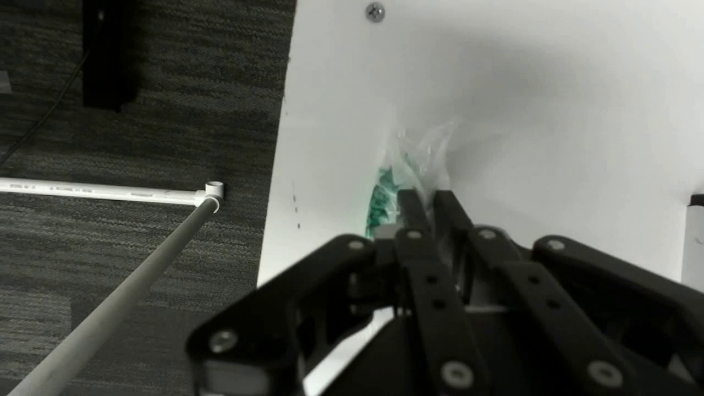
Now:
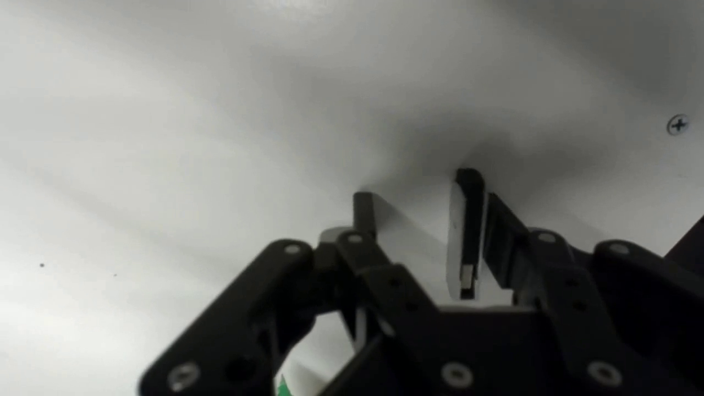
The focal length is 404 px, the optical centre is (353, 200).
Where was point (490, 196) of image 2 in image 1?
moved
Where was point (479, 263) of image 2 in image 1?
moved
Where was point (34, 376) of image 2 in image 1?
out of view
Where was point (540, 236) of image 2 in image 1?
on the gripper
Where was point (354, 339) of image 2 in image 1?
on the gripper
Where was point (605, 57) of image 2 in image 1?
out of view
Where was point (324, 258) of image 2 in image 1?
on the gripper
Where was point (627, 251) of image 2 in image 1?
on the gripper
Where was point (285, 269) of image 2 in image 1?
on the gripper
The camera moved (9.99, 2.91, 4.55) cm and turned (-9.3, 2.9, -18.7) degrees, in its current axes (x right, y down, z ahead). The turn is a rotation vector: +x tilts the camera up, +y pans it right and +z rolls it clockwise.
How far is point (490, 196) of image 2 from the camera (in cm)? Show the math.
In image 1: it moved, so can't triangulate
Estimated depth ≈ 16.1 cm
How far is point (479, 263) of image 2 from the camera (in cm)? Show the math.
In image 1: it moved, so can't triangulate
Estimated depth ≈ 15.7 cm
